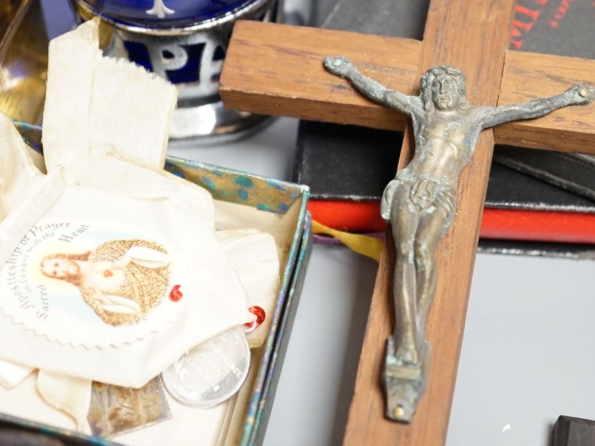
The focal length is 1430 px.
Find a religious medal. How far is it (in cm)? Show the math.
Pixel: (210, 370)
Edges: (173, 397), (247, 344)
Size in the image = sqrt((247 - 173)**2 + (397 - 344)**2) = 91 px
Real size ~ 2.0 cm
Distance = focal length * real size / size in the image = 1430 * 2.0 / 91 = 31.4 cm
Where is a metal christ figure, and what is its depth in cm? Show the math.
Pixel: (429, 201)
Edges: (388, 415), (456, 69)
Size in the image = sqrt((456 - 388)**2 + (415 - 69)**2) = 353 px
Real size ~ 7.7 cm
Distance = focal length * real size / size in the image = 1430 * 7.7 / 353 = 31.2 cm
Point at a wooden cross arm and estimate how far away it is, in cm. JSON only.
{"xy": [525, 76], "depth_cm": 34.1}
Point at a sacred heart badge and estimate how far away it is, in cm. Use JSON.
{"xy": [89, 283], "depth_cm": 30.9}
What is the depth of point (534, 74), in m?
0.341
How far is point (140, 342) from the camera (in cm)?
30.3
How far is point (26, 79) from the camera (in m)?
0.359
